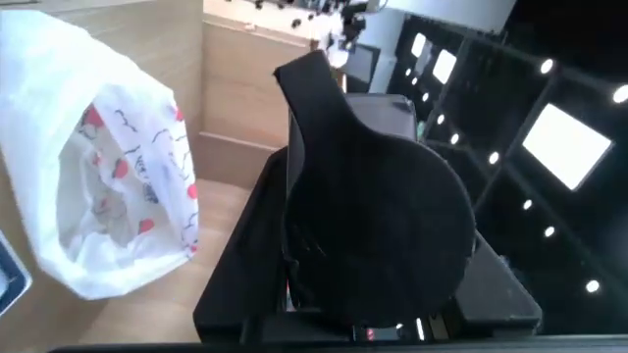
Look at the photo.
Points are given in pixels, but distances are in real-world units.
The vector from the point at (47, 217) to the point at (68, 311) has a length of 11.6 inches.
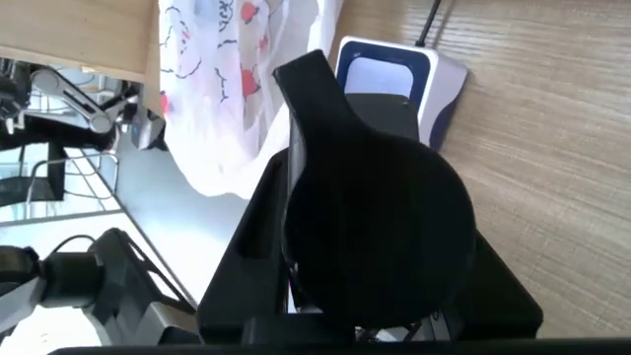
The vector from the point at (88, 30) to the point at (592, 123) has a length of 31.6 inches.
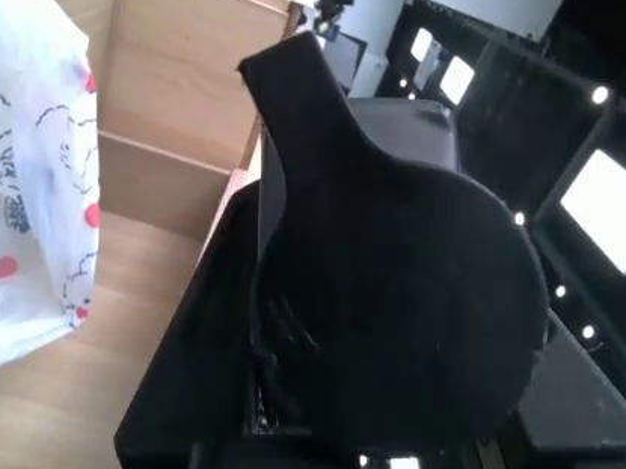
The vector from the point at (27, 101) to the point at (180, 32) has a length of 16.8 inches.
